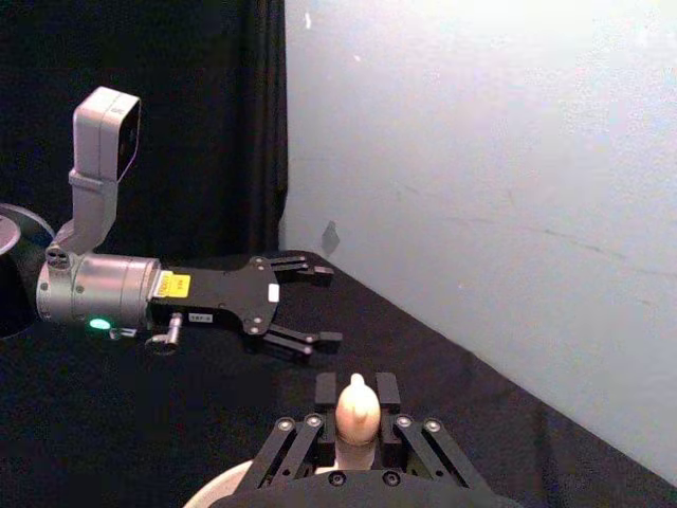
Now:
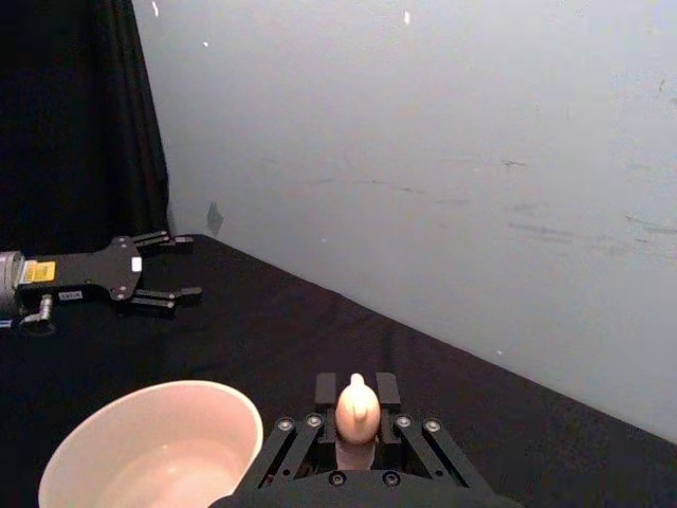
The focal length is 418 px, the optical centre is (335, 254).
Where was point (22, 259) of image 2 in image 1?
[159, 269]
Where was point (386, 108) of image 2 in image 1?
[584, 146]
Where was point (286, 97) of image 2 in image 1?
[444, 121]
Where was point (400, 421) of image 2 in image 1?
on the gripper
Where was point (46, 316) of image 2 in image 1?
[174, 340]
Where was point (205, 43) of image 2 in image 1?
[357, 58]
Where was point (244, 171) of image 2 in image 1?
[375, 195]
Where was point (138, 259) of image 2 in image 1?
[275, 287]
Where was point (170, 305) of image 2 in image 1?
[307, 350]
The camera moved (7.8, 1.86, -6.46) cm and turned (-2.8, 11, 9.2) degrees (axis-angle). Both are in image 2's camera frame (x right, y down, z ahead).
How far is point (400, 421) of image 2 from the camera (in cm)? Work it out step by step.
Match in image 1: it moves with the camera, so can't triangulate
Estimated depth ≈ 13.5 cm
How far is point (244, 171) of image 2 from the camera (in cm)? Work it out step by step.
Match in image 1: (375, 195)
Lens distortion: small
Without the rotation = (375, 195) rotated by (2.8, -11, -9.2) degrees = (283, 175)
Parallax in x = 283 − 244 = 39 px
Pixels from centre = 283 − 335 = -52 px
Depth = (focal length × move right − pixels from centre × move ahead) / parallax = (418 × 7.8 − (-52) × (-6.46)) / 39 = (3260.4 − 335.92) / 39 = 2924.48 / 39 = 75.0 cm
